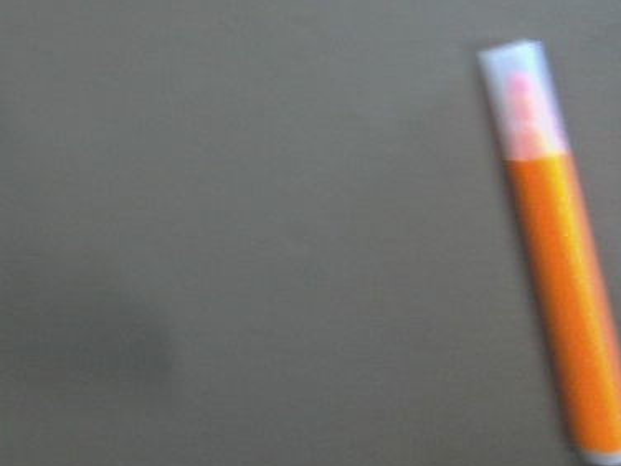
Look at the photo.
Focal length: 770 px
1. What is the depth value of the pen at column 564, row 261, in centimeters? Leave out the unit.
24.4
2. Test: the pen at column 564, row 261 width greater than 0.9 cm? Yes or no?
Yes
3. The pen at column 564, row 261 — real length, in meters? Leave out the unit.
0.139
